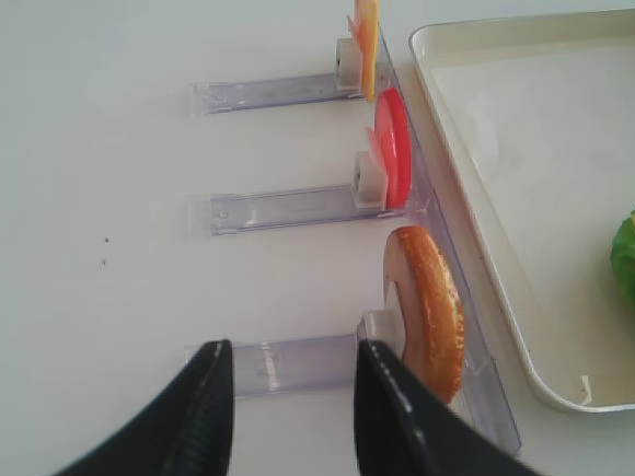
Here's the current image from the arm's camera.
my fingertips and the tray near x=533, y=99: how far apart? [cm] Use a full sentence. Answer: The Euclidean distance from the gripper fingertips to the tray near x=533, y=99 is 42.8 centimeters.
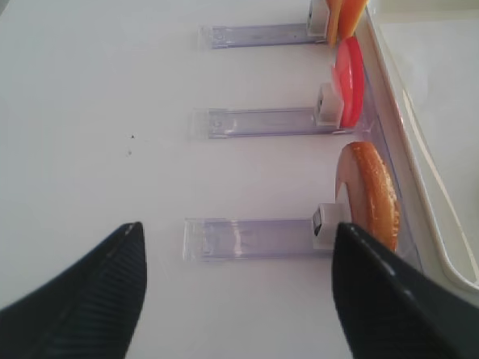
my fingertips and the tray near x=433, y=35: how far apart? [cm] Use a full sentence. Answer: The Euclidean distance from the gripper fingertips to the tray near x=433, y=35 is 44.8 centimeters.
